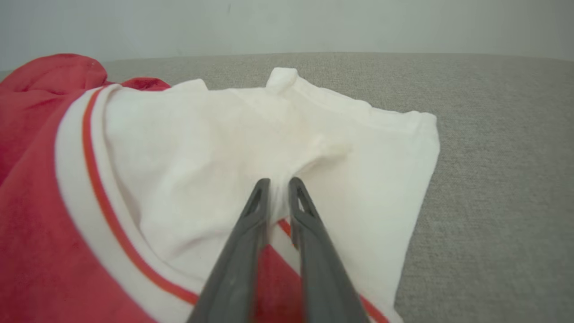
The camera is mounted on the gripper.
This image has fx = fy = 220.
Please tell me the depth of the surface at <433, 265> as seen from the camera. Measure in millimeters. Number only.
95
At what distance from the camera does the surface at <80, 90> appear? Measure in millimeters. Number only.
130
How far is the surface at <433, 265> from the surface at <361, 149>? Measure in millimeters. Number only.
71
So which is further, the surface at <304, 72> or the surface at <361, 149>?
surface at <304, 72>
